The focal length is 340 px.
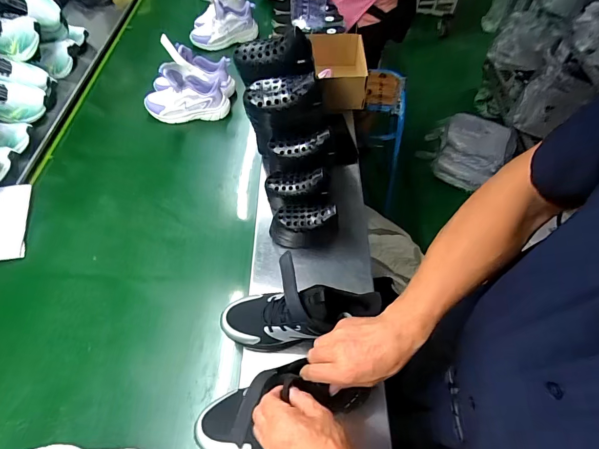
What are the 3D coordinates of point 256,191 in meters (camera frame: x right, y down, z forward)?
(-0.106, -0.081, 0.831)

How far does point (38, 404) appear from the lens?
1.851 ft

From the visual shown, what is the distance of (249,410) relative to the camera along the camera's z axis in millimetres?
420

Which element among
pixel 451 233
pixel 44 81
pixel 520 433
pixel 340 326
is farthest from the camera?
pixel 44 81

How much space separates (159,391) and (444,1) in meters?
2.566

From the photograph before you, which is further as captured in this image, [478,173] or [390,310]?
[478,173]

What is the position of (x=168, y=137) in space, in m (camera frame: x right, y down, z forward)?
(-0.351, -0.232, 0.916)

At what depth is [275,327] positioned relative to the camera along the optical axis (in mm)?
539

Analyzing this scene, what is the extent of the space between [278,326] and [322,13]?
93.8 centimetres

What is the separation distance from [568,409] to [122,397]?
61.0 centimetres

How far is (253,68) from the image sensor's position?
69.5 centimetres

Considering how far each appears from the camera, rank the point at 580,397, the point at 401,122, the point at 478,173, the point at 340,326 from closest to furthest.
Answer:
the point at 580,397, the point at 340,326, the point at 401,122, the point at 478,173

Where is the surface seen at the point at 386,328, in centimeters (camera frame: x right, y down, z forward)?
(10.5, 12.6, 41.3)

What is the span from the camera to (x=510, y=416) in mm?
279

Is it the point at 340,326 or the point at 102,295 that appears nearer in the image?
the point at 340,326

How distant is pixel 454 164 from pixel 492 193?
133.6 centimetres

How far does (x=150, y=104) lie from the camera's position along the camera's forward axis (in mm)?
934

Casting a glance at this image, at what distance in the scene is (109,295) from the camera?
0.674 metres

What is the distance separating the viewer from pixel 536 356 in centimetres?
25.6

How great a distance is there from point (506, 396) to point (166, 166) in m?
0.825

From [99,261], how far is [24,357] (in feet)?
0.679

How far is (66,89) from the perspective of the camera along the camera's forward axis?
1.054m
